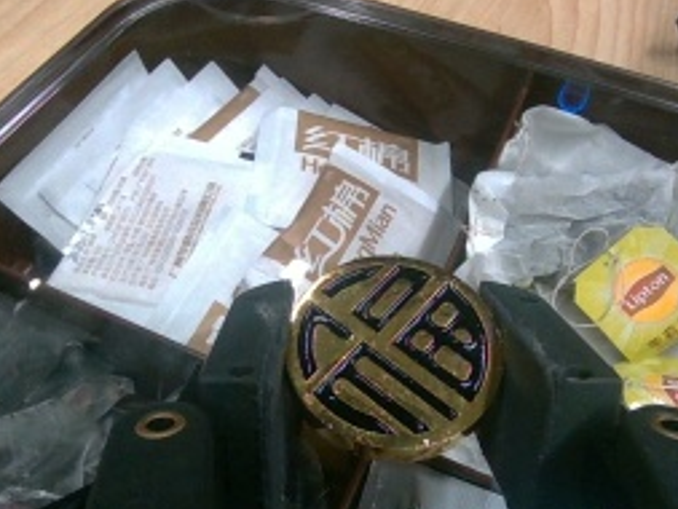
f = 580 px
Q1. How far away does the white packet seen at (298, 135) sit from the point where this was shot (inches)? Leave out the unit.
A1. 7.6

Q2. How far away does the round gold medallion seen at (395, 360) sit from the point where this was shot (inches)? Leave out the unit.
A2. 3.5

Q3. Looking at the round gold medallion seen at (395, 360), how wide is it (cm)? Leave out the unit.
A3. 3.3

